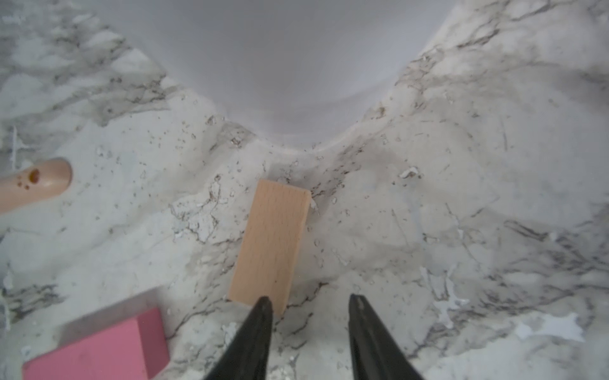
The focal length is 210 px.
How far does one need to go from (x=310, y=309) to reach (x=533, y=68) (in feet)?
0.65

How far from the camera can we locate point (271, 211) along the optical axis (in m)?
0.11

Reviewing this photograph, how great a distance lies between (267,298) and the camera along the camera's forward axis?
9.1cm

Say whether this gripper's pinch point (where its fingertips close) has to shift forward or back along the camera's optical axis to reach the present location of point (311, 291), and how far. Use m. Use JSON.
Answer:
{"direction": "forward", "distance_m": 0.023}

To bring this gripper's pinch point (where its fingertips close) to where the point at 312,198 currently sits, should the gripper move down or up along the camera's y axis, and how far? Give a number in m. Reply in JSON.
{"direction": "up", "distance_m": 0.045}

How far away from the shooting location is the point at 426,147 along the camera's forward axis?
0.13 metres

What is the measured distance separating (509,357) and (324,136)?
0.480 ft

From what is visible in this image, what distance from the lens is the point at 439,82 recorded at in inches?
5.43

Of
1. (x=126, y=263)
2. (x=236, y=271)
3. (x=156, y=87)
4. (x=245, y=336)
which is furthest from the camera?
(x=156, y=87)

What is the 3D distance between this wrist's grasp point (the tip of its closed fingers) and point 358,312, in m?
0.02

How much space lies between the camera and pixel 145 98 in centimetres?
14.4

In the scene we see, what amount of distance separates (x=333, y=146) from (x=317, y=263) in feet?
0.22

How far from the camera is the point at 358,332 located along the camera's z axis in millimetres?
83

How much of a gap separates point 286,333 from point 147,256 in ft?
0.30

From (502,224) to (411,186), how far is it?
2.11 inches

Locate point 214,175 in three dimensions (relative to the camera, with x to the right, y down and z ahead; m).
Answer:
(-0.056, -0.008, 0.132)

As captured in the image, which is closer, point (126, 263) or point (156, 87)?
point (126, 263)

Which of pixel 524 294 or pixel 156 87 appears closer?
pixel 524 294

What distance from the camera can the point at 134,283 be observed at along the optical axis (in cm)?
12.2

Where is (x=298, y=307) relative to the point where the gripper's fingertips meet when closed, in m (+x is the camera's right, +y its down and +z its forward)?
(-0.005, 0.010, 0.022)

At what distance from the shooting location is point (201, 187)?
0.13 meters

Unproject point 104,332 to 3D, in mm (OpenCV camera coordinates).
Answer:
(-99, 66, 104)

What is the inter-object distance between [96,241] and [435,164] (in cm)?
20.9

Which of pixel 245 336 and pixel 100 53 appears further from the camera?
pixel 100 53

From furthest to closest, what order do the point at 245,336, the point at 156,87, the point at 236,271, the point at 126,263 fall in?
the point at 156,87
the point at 126,263
the point at 236,271
the point at 245,336

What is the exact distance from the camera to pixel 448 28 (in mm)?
144

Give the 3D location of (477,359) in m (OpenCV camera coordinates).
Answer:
(0.088, 0.082, 0.110)
